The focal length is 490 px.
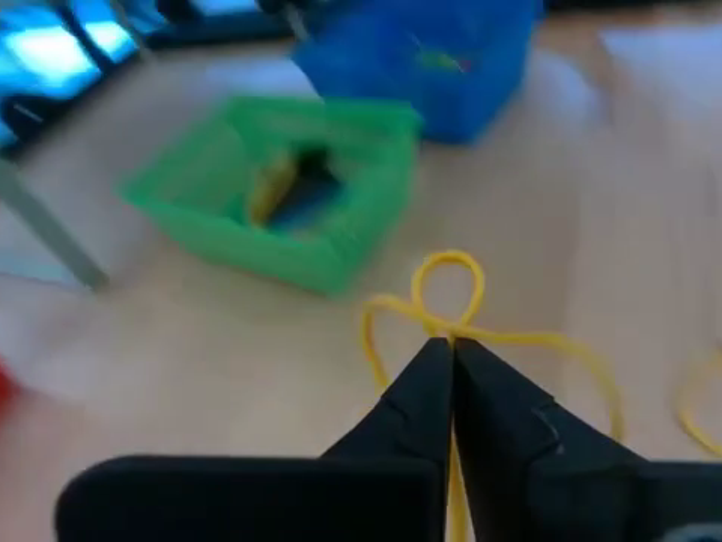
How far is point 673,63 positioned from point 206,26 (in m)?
0.498

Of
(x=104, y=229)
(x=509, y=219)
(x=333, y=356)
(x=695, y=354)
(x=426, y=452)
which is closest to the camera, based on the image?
(x=426, y=452)

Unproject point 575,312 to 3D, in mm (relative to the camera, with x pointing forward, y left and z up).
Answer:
(223, -102, -20)

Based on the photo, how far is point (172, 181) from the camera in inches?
12.28

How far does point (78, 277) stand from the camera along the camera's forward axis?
325 mm

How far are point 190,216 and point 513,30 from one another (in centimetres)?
24.5

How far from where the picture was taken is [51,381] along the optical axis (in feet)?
0.936

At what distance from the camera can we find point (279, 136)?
345mm

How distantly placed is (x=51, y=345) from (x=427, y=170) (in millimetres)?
257

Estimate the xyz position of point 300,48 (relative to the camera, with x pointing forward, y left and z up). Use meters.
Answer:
(0.369, 0.045, 0.166)

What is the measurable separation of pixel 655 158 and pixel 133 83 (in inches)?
21.54

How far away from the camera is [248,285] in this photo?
0.297 metres

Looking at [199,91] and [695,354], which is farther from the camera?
[199,91]

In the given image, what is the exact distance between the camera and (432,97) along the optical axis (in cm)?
31.6

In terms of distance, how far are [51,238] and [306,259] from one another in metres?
0.172

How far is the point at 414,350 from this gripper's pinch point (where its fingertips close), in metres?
0.127

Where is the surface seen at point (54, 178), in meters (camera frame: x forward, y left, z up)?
(0.464, 0.276, 0.084)

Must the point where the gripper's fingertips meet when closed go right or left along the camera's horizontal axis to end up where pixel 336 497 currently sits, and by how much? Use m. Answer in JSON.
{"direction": "left", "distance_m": 0.021}

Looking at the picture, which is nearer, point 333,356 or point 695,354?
point 695,354

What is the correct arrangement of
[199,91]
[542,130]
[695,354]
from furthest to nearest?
[199,91], [542,130], [695,354]

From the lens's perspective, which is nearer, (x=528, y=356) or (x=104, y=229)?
(x=528, y=356)

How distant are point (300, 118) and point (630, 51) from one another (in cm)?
26.4

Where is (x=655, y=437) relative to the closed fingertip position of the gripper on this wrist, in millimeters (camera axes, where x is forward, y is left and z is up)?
(68, -93, -44)

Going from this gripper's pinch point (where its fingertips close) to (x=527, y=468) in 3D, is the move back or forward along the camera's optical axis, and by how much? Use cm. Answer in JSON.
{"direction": "back", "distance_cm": 5.2}

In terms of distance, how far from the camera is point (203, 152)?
327 mm

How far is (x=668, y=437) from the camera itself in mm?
175

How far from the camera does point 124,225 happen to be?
0.380m
